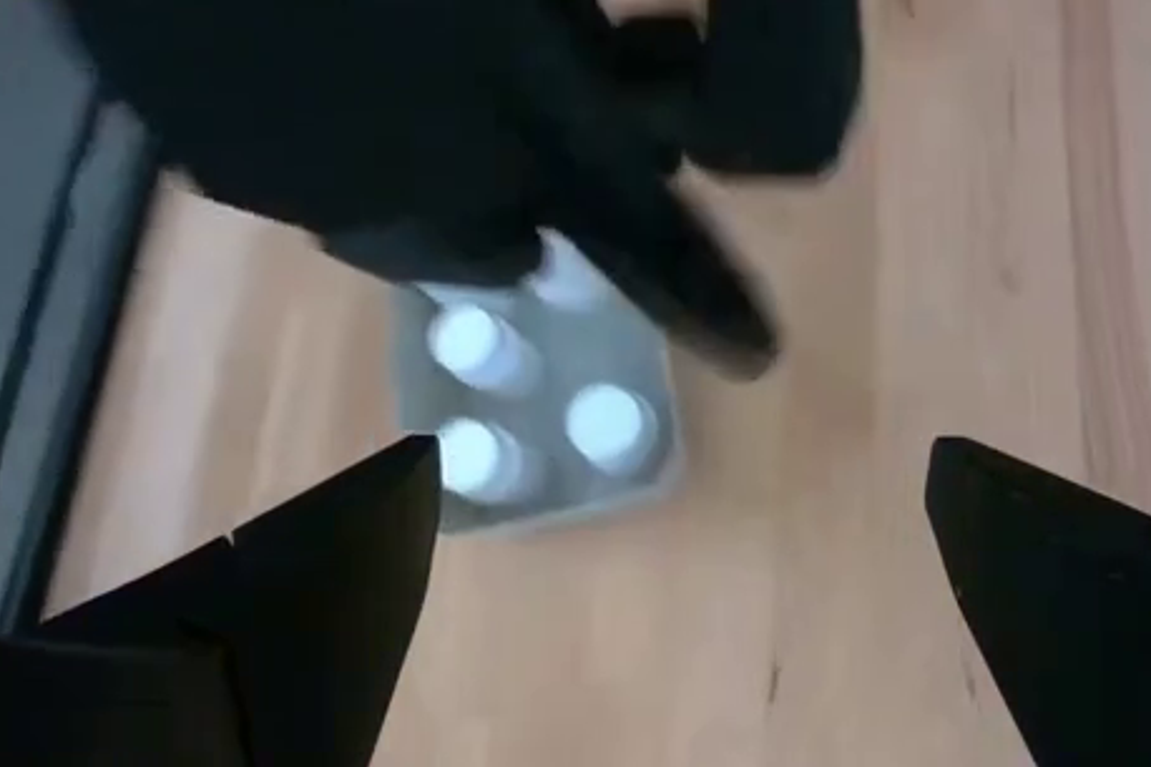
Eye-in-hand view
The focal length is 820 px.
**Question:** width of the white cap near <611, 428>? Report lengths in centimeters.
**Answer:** 4.4 cm

